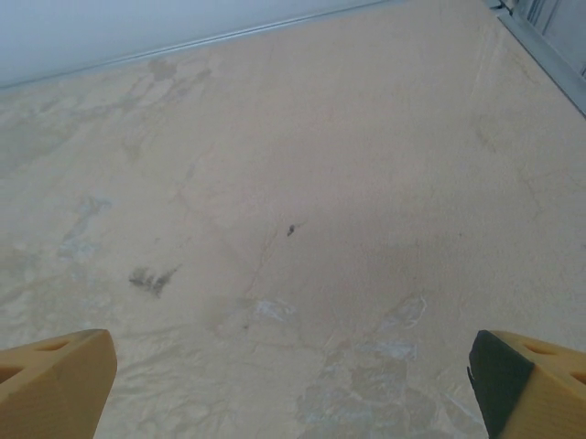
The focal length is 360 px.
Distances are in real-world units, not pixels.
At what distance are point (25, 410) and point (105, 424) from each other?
0.158 meters

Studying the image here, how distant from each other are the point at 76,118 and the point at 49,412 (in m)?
0.354

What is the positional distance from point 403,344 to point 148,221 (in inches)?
7.59

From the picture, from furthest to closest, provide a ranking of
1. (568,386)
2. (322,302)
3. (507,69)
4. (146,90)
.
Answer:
(146,90), (507,69), (322,302), (568,386)

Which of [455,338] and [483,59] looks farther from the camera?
[483,59]

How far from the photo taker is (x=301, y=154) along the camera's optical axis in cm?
28.0

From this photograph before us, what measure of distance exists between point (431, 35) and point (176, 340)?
0.341 m

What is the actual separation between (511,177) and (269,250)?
168 millimetres

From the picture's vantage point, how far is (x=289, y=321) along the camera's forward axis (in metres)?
0.209

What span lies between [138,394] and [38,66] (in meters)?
0.492

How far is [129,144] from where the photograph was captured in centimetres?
32.0

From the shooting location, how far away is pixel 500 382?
8.2 cm

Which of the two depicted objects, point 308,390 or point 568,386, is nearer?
point 568,386

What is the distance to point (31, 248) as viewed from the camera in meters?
0.271

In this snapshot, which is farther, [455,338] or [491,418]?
[455,338]

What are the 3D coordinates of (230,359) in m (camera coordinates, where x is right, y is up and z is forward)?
(-0.034, -0.080, 0.202)

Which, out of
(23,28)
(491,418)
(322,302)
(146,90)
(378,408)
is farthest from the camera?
(23,28)

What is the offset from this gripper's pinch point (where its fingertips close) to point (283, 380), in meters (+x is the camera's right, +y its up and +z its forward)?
(-0.005, -0.053, 0.098)

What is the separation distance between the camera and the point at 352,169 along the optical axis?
0.864 feet

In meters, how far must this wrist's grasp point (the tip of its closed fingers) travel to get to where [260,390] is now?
0.114

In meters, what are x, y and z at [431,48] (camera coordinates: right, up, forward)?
(0.129, 0.155, 0.327)

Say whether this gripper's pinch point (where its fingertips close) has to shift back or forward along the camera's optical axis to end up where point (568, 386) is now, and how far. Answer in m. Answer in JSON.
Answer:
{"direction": "back", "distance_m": 0.029}

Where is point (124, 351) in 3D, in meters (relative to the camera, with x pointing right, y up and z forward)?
(-0.100, -0.080, 0.214)

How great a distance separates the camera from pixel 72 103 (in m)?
0.370

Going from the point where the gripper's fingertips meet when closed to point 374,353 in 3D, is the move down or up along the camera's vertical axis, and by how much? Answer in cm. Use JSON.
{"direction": "down", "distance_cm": 3.9}

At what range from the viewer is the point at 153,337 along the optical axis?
0.711 feet

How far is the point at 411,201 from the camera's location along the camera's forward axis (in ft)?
0.789
